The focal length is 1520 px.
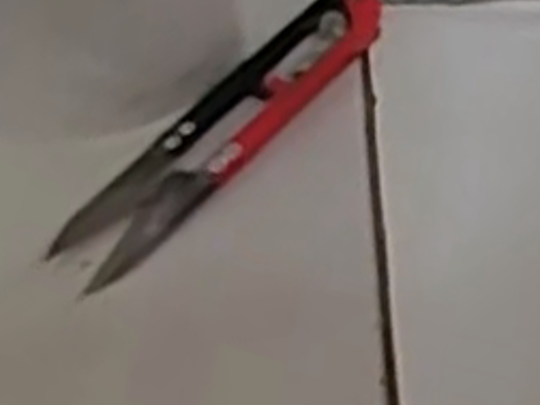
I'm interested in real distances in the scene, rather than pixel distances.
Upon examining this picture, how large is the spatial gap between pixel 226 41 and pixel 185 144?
2.9 cm

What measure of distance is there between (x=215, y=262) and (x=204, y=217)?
0.042ft

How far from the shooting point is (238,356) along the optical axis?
1.066ft

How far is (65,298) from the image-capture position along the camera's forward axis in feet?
1.113

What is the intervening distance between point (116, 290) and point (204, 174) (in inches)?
1.35

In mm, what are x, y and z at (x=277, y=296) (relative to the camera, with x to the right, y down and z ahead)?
(2, 20, 333)

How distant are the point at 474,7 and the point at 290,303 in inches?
3.97

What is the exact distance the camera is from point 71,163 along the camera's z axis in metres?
0.363

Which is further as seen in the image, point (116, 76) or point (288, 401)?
point (116, 76)

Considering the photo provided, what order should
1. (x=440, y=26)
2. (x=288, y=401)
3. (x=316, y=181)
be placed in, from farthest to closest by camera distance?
(x=440, y=26), (x=316, y=181), (x=288, y=401)

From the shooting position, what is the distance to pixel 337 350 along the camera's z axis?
1.057ft

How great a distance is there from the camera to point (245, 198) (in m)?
0.349

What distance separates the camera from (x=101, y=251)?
0.343 metres

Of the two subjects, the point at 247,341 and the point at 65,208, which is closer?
the point at 247,341

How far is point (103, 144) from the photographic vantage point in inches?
14.34

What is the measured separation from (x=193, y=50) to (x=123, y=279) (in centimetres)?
6.0

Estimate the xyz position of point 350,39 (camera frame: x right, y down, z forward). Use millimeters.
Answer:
(20, -40, 375)

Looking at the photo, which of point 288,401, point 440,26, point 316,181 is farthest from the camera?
point 440,26

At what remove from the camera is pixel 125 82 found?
36.0cm

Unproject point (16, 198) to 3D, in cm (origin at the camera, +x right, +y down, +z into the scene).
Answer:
(-5.9, -0.1, 35.8)

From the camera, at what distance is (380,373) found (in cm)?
31.6

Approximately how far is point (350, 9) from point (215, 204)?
65 millimetres
